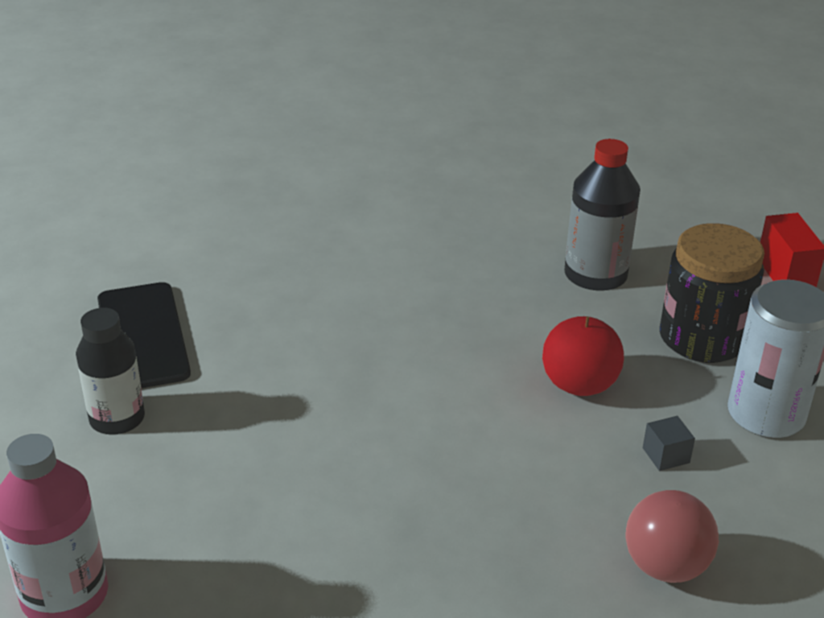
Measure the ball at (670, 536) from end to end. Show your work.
Actual span ≈ 6.5 cm
Edge pixels: (625, 536), (718, 536)
Span in pixels = 718 − 625 = 93 px
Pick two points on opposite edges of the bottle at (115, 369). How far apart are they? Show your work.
Actual span ≈ 4.6 cm
Edge pixels: (79, 376), (137, 365)
Span in pixels = √((137 − 79)² + (376 − 365)²) = 59 px
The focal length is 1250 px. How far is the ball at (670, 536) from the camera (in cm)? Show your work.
Depth = focal length × actual span ÷ span in pixels = 1250 × 6.5 ÷ 93 = 87.4 cm
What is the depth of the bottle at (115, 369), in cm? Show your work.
Depth = focal length × actual span ÷ span in pixels = 1250 × 4.6 ÷ 59 = 97.5 cm
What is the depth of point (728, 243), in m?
1.09
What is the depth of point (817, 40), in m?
1.65
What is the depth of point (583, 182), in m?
1.16
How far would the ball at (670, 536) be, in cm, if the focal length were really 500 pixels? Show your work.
Depth = focal length × actual span ÷ span in pixels = 500 × 6.5 ÷ 93 = 34.9 cm
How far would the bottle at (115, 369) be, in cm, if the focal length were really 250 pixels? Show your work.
Depth = focal length × actual span ÷ span in pixels = 250 × 4.6 ÷ 59 = 19.5 cm
